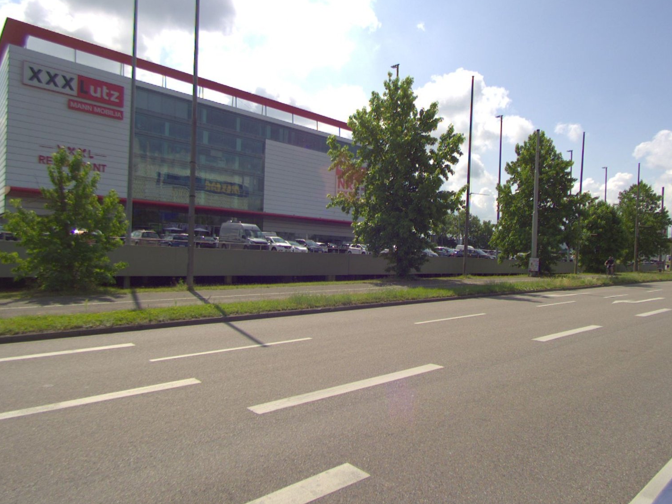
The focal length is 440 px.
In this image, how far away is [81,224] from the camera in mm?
12979

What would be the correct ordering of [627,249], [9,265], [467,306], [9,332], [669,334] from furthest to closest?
[627,249]
[9,265]
[467,306]
[669,334]
[9,332]

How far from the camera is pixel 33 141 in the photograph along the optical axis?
60097mm

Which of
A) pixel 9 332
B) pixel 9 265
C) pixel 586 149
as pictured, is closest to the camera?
pixel 9 332

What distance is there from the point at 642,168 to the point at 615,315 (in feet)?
146

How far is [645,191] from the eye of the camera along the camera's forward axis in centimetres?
5025

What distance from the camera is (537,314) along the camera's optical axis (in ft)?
38.0

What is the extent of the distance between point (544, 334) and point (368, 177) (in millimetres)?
15484

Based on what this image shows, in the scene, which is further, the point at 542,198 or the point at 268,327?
the point at 542,198

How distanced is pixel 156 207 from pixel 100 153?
1062 centimetres

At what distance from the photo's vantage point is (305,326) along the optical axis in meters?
9.28

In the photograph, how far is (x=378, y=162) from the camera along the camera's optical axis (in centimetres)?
2401

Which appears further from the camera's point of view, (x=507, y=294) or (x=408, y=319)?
(x=507, y=294)

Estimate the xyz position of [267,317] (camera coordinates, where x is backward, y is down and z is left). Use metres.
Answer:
(-10.55, 1.51, 1.62)

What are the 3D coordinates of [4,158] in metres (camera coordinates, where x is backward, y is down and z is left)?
(-58.02, -11.77, 43.36)

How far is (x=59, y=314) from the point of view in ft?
31.3

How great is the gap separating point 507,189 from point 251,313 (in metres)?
26.6

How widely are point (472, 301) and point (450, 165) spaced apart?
32.1ft

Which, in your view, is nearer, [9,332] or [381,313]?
[9,332]

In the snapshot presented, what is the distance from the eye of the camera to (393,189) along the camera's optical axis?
21.6 meters

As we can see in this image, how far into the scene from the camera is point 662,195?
4867 cm

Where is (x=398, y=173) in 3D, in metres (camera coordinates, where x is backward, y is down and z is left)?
(-21.27, -3.64, -3.02)

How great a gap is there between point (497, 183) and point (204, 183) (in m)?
54.6
